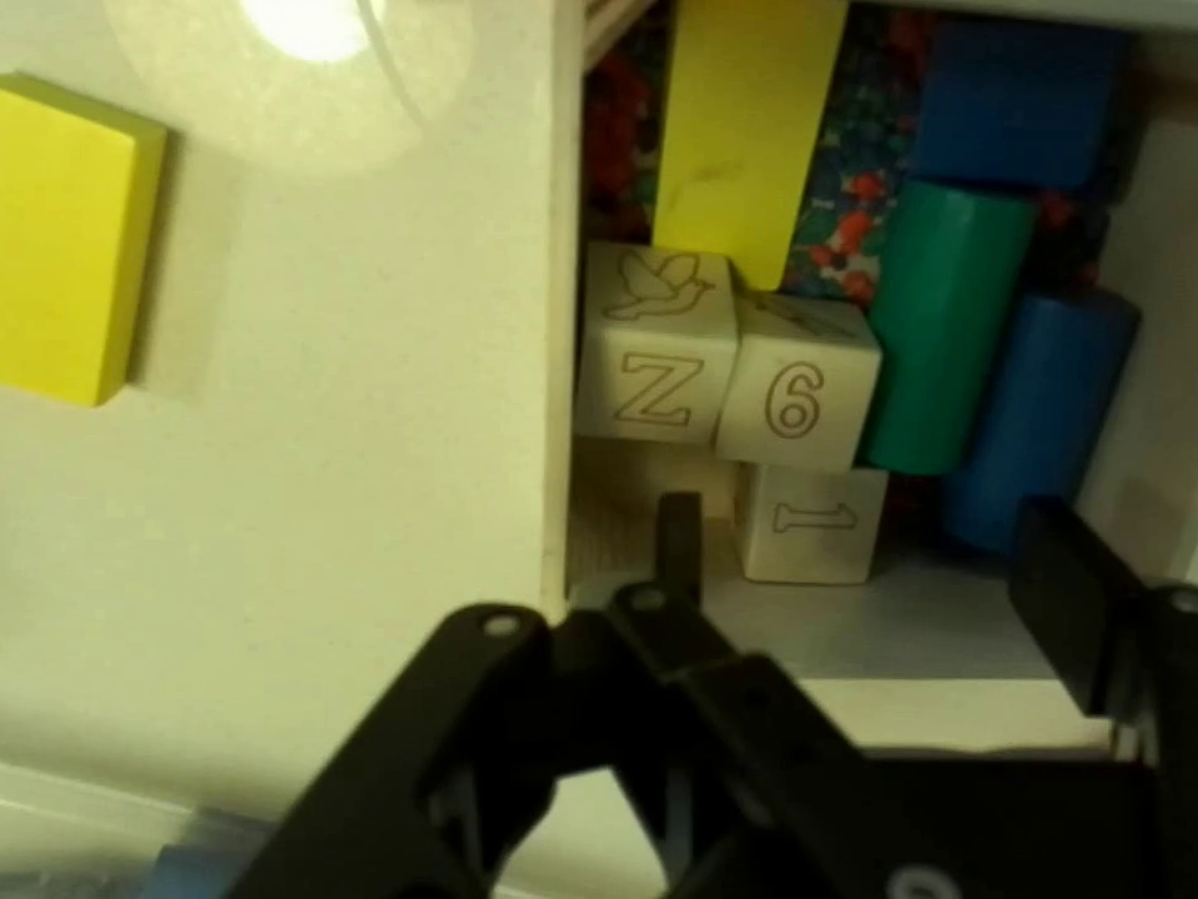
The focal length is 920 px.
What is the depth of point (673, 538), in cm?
14.3
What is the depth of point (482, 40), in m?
0.183
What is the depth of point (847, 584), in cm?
21.3
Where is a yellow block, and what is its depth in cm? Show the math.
Location: (46, 242)
Opposite edges: (22, 388), (75, 92)
Span in the image = sqrt((75 - 22)**2 + (388 - 92)**2) = 301 px
True span ~ 6.1 cm
Depth = focal length * true span / span in the image = 920 * 6.1 / 301 = 18.6 cm
